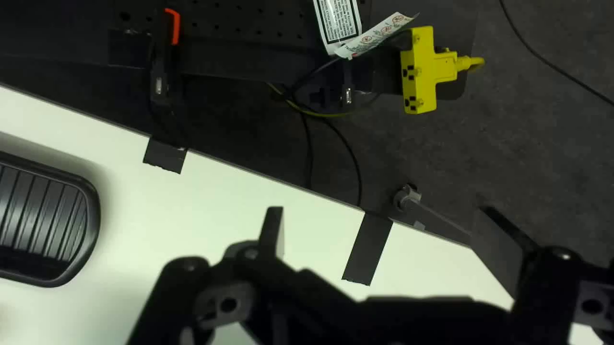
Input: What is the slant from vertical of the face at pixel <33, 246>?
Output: About 87 deg
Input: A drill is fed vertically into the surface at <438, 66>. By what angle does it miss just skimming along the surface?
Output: About 75 deg
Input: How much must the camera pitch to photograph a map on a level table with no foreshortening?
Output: About 16 deg
